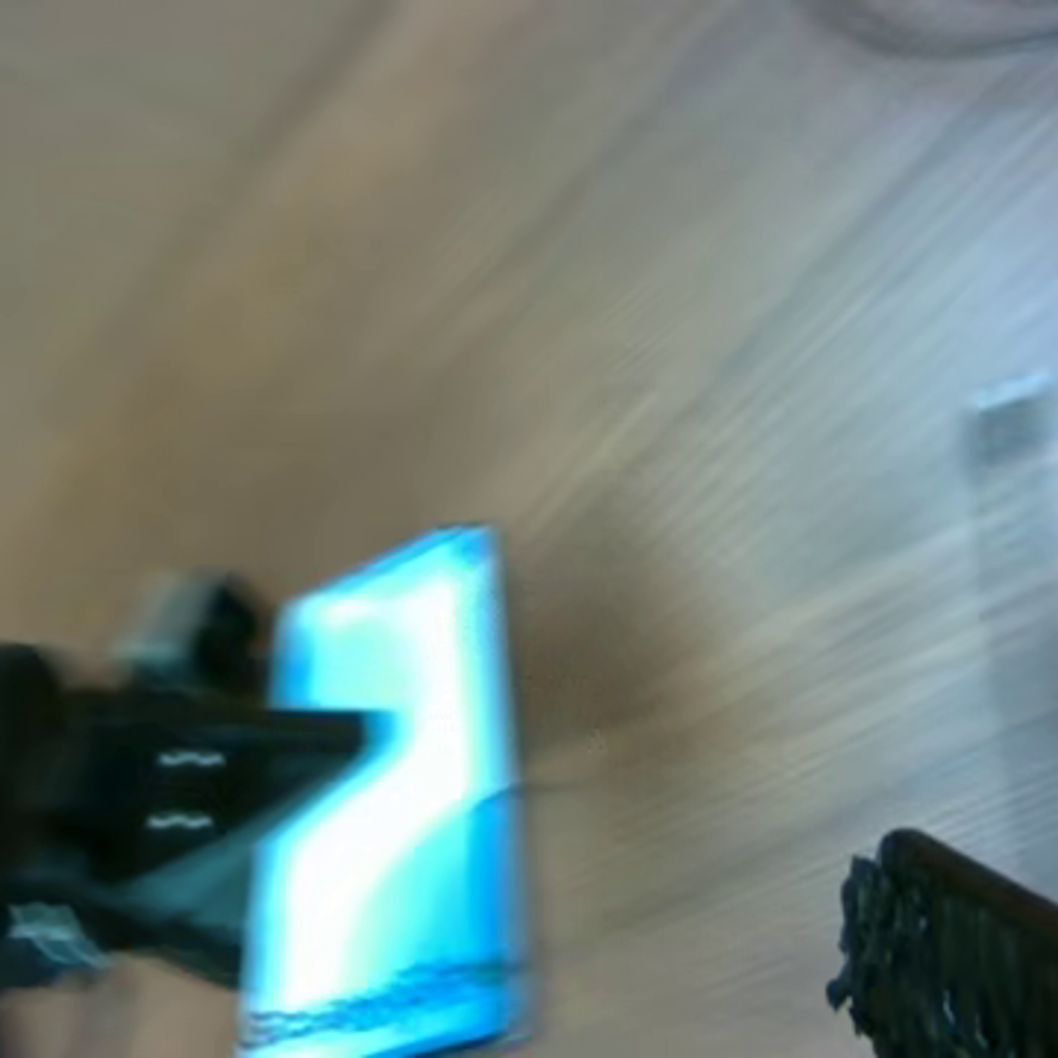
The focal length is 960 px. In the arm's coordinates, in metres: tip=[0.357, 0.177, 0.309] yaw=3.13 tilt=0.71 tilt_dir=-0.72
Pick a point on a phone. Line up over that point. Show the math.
Phone: pixel (386, 936)
Where the gripper would land: (863, 626)
Gap right in the picture ≈ -0.088 m
Gap up in the picture ≈ -0.070 m
Picture right, in the arm's axes = (cos(yaw), sin(yaw)) = (cos(3.13), sin(3.13)) = (-1.000, 0.012)
Picture up, in the arm's axes = (-sin(yaw), cos(yaw)) = (-0.012, -1.000)
Move = gap right · picture right + gap up · picture up = -0.088 · (-1.000, 0.012) + (-0.070) · (-0.012, -1.000) = (0.089, 0.069) m
New position = tip + move = (0.357, 0.177) + (0.089, 0.069) = (0.446, 0.246) m
Length of the move = √(0.089² + 0.069²) = 0.113 m
Lined up to begin with (within 0.02 m)? 0.113 ≥ 0.02, so no
